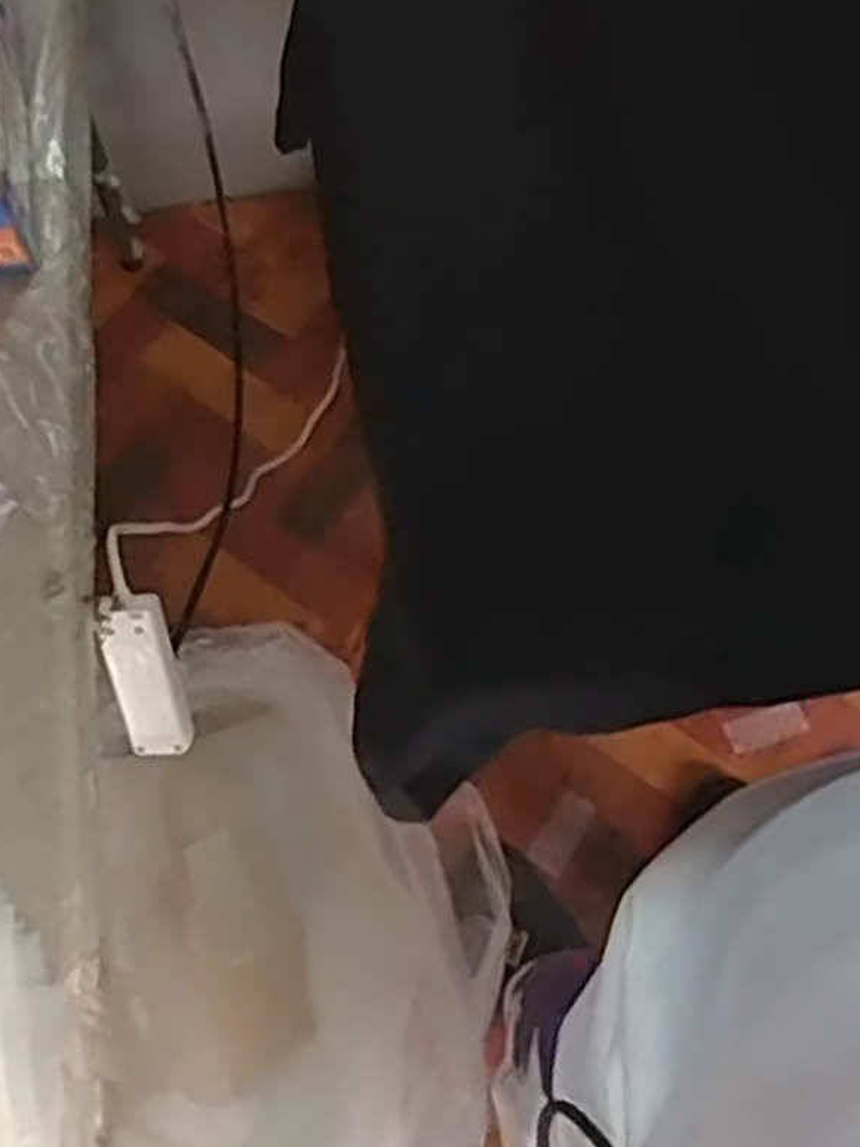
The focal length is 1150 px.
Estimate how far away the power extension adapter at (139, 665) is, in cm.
77.7
